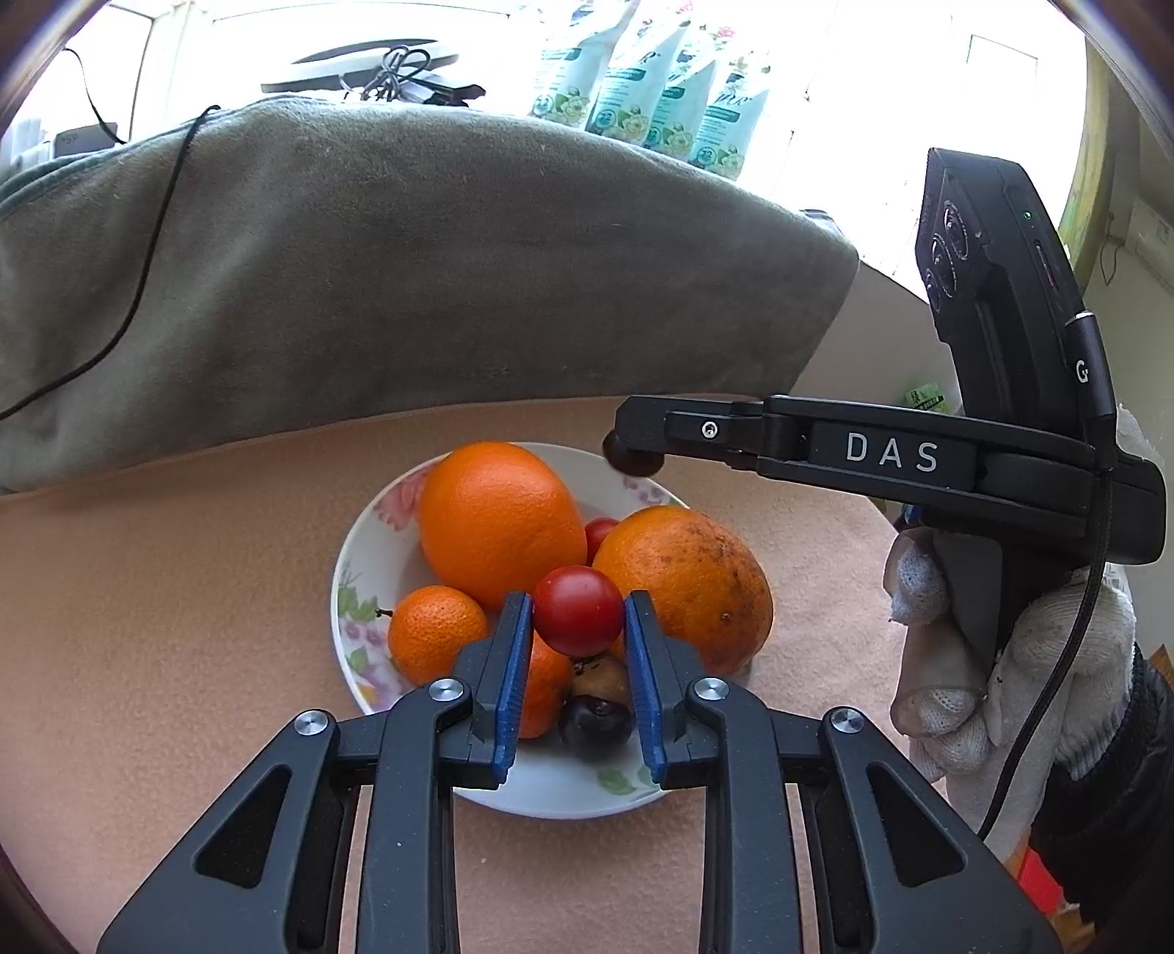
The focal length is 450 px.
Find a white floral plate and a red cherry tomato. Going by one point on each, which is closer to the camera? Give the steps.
White floral plate: pixel (381, 564), depth ≈ 17.3 cm
Red cherry tomato: pixel (577, 601), depth ≈ 11.3 cm
Compare the depths: 11.3 < 17.3
Answer: red cherry tomato
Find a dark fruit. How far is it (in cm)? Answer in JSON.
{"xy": [593, 726], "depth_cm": 13.5}
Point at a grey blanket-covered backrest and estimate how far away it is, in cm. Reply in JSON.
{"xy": [348, 260], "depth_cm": 16.7}
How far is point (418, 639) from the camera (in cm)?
13.4
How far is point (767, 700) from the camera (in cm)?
18.9
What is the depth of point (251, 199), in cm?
12.7
